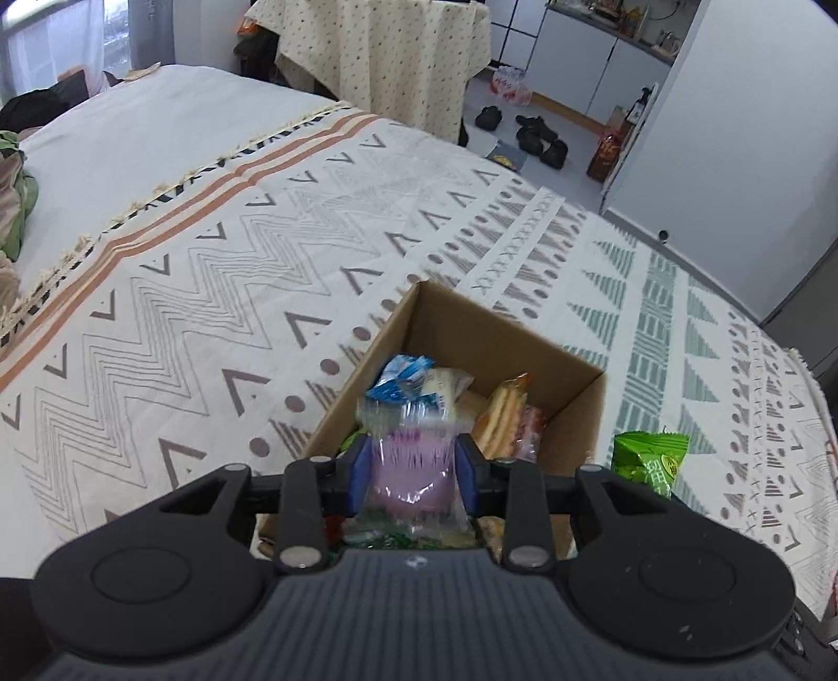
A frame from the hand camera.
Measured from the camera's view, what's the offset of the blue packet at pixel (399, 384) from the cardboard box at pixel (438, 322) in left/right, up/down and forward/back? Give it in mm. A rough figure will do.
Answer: Left by 28 millimeters, down by 43 millimeters, back by 30 millimeters.
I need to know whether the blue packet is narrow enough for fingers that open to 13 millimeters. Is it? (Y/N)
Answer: N.
